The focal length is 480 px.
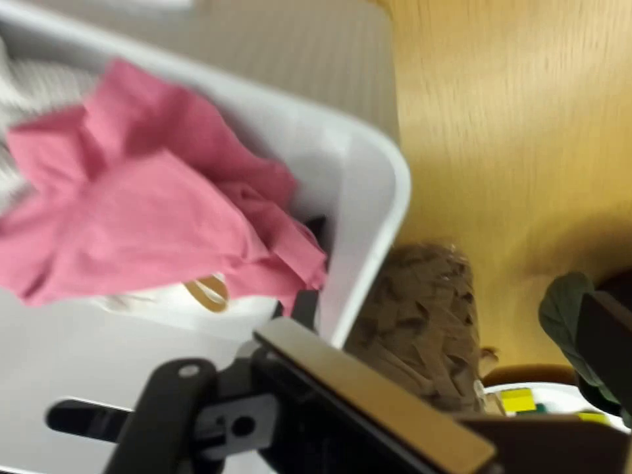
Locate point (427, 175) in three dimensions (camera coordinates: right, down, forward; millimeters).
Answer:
(82, -45, 350)

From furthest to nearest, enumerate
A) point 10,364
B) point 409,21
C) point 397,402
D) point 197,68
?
1. point 10,364
2. point 409,21
3. point 197,68
4. point 397,402

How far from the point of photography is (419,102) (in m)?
0.312

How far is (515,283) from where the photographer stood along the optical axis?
41.0 centimetres

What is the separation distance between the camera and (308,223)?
0.390 m

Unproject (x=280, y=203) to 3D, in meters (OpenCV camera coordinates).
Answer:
(-0.025, -0.025, 0.354)

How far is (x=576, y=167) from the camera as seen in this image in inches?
12.73

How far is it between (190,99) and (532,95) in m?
0.215

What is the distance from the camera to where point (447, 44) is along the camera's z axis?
28.4 centimetres

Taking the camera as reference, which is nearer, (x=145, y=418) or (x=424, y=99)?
(x=145, y=418)

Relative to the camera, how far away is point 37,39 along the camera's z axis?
0.308 meters

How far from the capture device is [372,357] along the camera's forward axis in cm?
34.4

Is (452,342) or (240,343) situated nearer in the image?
(452,342)

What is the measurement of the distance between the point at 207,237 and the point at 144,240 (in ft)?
0.121

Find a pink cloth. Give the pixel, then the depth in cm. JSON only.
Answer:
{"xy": [141, 218], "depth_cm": 30.0}

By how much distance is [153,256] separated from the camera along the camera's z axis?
1.061 feet

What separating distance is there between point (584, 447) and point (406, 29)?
257mm

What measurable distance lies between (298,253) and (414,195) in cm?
10.1
